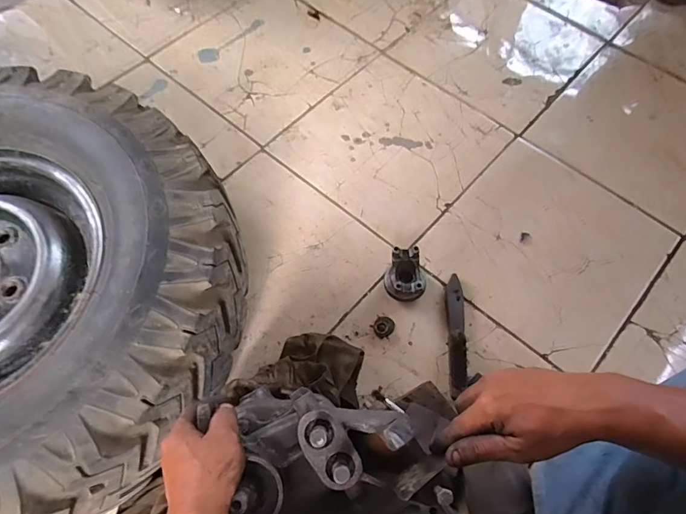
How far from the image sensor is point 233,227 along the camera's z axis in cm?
73.7

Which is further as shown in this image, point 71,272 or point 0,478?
point 71,272

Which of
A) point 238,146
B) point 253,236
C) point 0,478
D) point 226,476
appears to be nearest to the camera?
point 226,476

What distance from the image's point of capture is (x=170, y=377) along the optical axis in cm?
59.0

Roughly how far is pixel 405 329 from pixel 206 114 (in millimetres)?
668

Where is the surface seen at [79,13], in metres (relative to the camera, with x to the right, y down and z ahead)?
(-0.648, -0.597, 1.229)

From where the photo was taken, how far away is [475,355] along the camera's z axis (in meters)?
0.747

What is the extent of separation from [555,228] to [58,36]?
1.239 meters

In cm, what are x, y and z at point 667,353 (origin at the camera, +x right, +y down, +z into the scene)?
(59.0, 17.4, 73.4)

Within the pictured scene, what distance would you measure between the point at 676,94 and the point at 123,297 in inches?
46.76

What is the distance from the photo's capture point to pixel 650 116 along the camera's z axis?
0.991 metres

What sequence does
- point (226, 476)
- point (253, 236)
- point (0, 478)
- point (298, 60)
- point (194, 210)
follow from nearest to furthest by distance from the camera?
point (226, 476) → point (0, 478) → point (194, 210) → point (253, 236) → point (298, 60)

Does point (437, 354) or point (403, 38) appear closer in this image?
point (437, 354)

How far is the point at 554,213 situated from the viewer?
85.2cm

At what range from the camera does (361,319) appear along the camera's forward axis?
0.793m

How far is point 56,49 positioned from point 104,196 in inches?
25.98

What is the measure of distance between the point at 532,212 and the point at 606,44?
573mm

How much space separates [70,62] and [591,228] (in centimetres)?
120.9

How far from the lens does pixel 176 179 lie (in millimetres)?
713

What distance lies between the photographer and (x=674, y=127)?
0.936 m

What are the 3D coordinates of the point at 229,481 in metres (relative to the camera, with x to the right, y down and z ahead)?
(-0.095, 0.192, 0.366)

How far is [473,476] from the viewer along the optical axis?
23.10 inches
